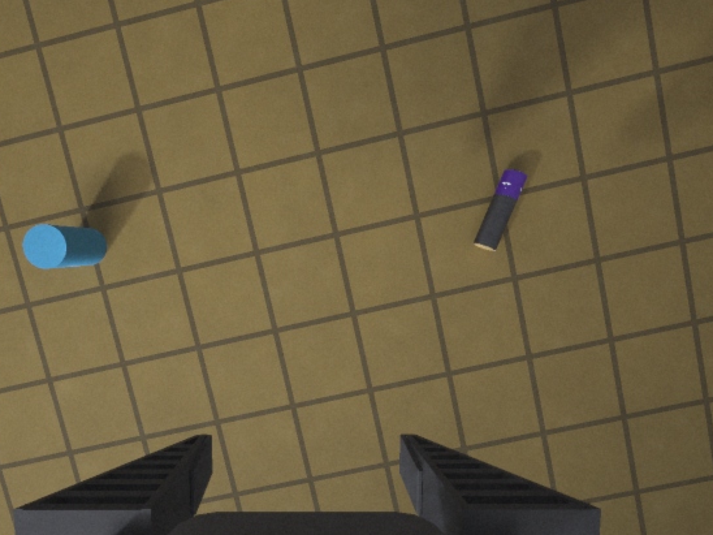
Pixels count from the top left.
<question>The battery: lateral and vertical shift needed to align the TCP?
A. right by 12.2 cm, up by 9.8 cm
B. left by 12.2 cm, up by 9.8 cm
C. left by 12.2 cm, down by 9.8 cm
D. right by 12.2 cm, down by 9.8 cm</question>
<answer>A</answer>
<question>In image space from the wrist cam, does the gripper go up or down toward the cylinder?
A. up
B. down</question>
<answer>A</answer>
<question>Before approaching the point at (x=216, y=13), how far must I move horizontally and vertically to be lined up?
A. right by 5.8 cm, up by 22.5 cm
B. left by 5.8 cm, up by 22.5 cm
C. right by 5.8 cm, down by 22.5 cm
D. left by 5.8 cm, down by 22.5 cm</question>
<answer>B</answer>
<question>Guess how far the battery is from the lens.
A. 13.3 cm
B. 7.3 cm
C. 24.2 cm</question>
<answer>C</answer>
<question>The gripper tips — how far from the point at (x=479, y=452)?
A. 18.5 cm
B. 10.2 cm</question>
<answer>A</answer>
